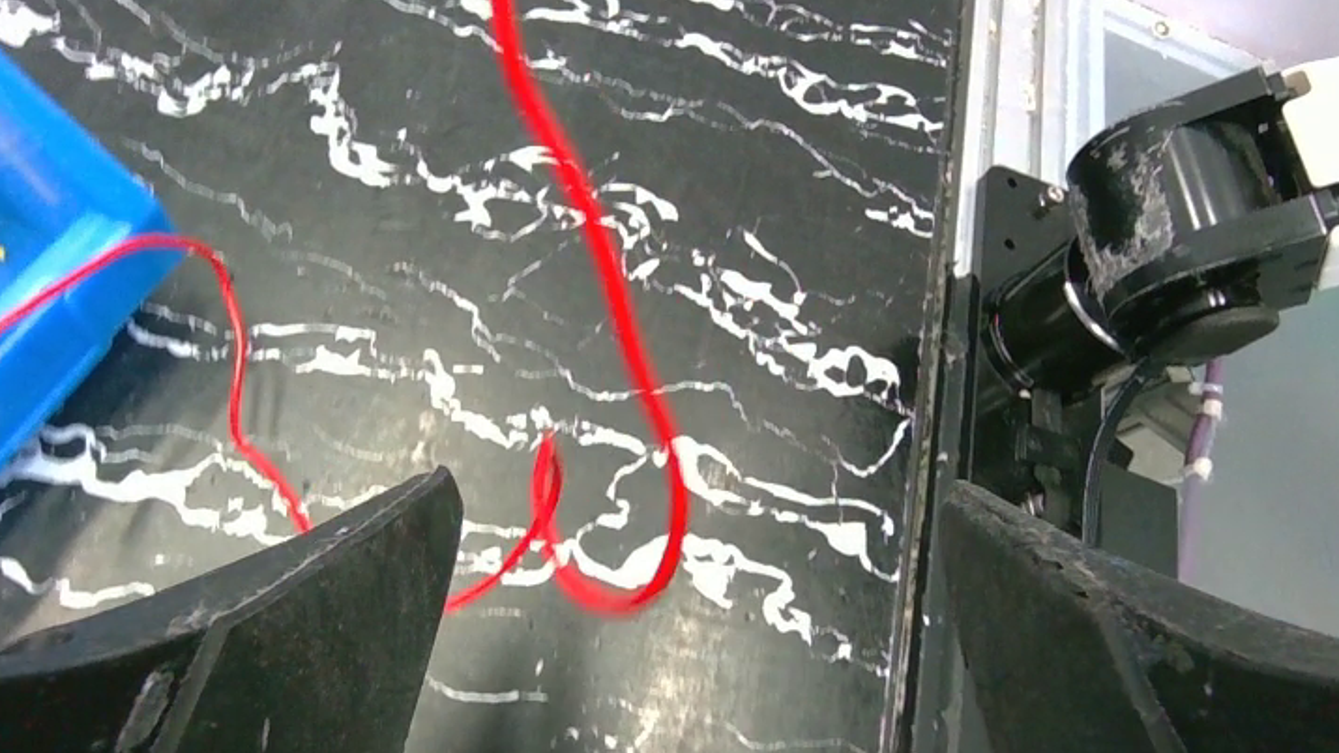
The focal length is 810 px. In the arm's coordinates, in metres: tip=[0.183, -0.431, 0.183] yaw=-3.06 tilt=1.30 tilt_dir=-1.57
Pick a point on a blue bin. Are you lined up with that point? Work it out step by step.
Blue bin: pixel (45, 197)
Where the gripper would land if lowered straight down: (572, 625)
Offset right in the picture ≈ -0.182 m
Offset up in the picture ≈ 0.118 m
Picture right, in the arm's axes = (cos(yaw), sin(yaw)) = (cos(-3.06), sin(-3.06)) = (-0.997, -0.082)
Picture up, in the arm's axes = (-sin(yaw), cos(yaw)) = (0.082, -0.997)
Move = offset right × picture right + offset up × picture up = -0.182 × (-0.997, -0.082) + 0.118 × (0.082, -0.997) = (0.191, -0.103) m
New position = tip + move = (0.183, -0.431) + (0.191, -0.103) = (0.374, -0.534) m
Distance to move = √(0.191² + (-0.103)²) = 0.217 m
Lined up (within 0.02 m)? 0.217 ≥ 0.02, so no
